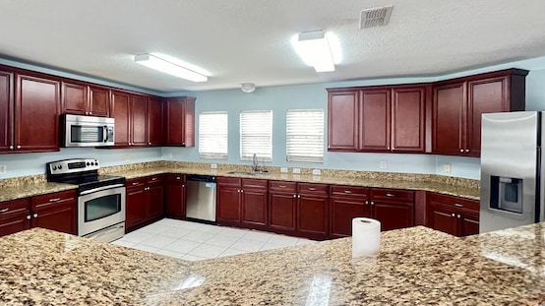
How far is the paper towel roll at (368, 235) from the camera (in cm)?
125.2
